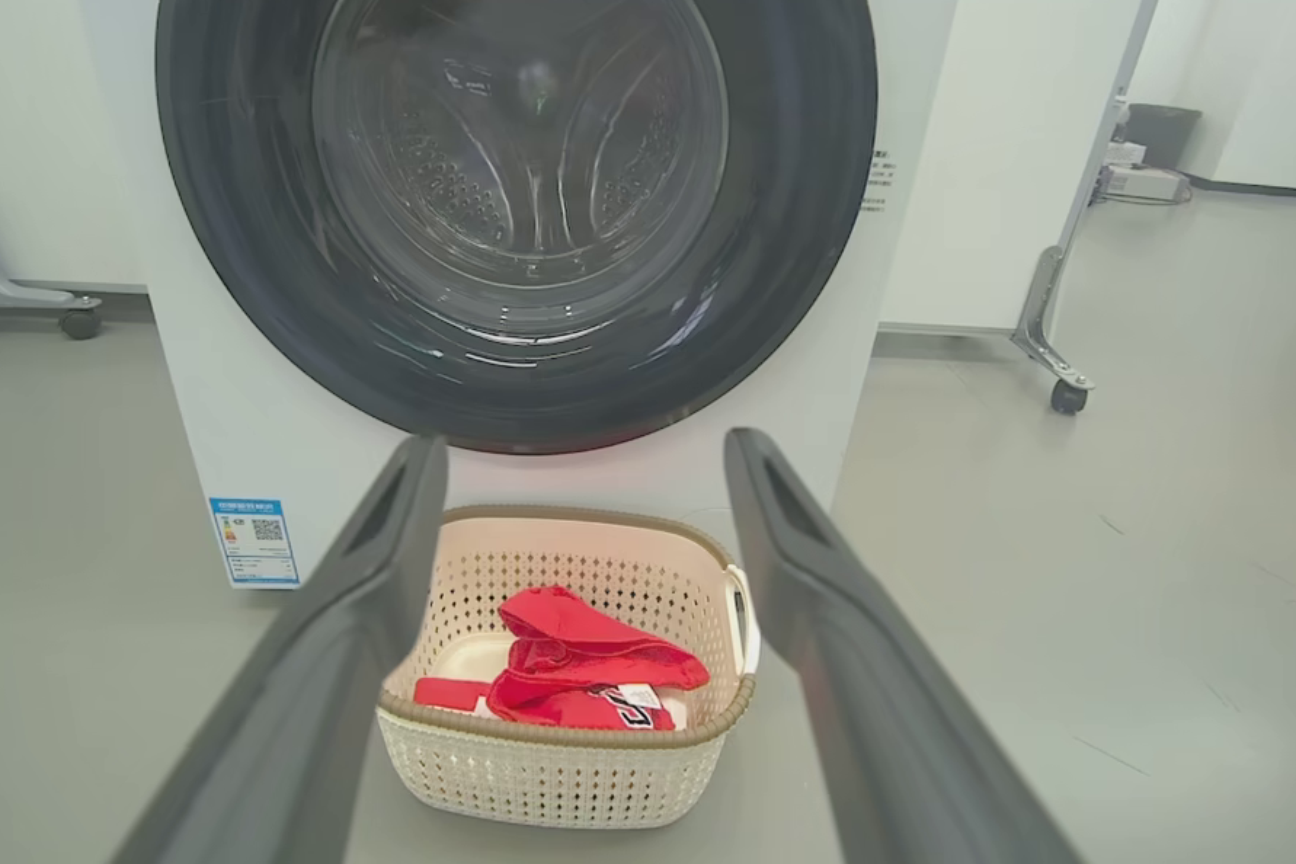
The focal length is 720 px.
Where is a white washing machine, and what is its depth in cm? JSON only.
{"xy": [517, 54], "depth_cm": 53.4}
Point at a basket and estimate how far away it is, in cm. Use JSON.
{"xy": [504, 771], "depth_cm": 46.5}
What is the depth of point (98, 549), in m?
0.701
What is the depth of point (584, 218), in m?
0.586
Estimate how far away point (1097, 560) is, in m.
0.932
